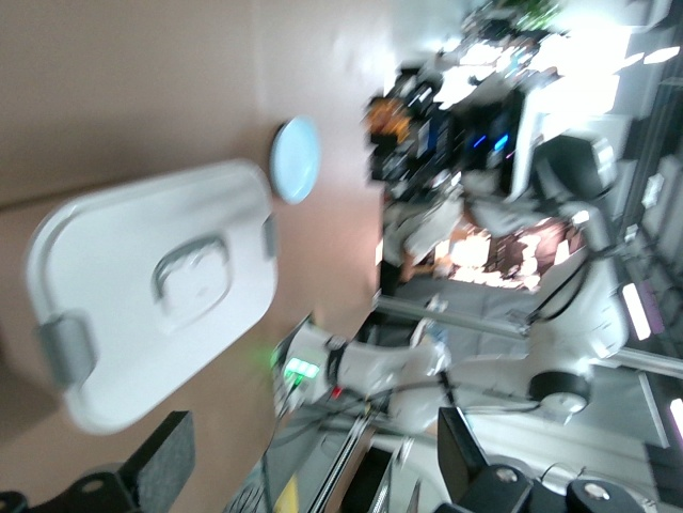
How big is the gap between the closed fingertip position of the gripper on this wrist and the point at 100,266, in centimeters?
30.1

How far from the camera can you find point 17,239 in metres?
0.436

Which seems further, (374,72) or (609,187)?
(374,72)

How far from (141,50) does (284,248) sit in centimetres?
51.9

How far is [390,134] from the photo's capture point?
0.465 meters

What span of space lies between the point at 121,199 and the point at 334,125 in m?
0.831

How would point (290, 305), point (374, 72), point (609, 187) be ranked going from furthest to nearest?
point (374, 72)
point (290, 305)
point (609, 187)

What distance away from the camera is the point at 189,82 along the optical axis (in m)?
0.634

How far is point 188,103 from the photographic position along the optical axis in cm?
64.1

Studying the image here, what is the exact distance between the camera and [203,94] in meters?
0.666

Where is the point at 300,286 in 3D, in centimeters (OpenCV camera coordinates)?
(-11.7, 6.8, 109.5)

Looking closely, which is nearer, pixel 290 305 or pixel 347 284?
pixel 290 305

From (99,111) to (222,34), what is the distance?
27.7 centimetres

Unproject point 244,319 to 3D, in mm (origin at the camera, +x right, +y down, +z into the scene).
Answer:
(-141, 82, 585)

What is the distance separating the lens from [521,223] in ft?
1.673

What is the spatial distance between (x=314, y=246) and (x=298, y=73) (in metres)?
0.436

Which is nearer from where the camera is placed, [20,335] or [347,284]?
[20,335]

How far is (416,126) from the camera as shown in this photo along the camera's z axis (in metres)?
0.457

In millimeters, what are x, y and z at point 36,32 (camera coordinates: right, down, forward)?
(-327, -242, 436)

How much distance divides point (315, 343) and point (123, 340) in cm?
72.2

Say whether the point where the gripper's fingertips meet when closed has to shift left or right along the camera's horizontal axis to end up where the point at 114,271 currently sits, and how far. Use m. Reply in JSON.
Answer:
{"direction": "left", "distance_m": 0.206}

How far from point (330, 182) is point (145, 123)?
639mm

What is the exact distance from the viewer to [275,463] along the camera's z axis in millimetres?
1115

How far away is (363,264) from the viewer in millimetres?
1541

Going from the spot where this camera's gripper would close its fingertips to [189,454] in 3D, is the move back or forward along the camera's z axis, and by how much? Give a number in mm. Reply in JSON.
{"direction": "back", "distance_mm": 19}

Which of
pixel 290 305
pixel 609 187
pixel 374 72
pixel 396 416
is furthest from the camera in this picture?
pixel 374 72

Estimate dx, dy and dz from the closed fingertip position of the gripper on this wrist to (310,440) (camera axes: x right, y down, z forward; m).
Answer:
(-0.100, 0.506, 1.142)
